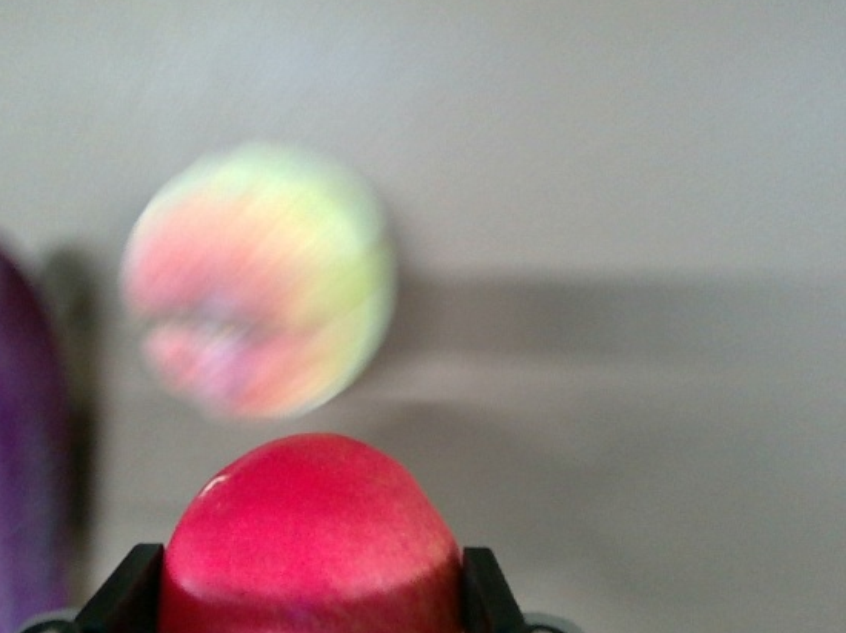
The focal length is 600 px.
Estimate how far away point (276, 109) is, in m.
0.21
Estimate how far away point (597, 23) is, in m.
0.20
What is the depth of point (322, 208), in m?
0.17
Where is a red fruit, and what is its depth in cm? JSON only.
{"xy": [311, 601], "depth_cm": 12.1}
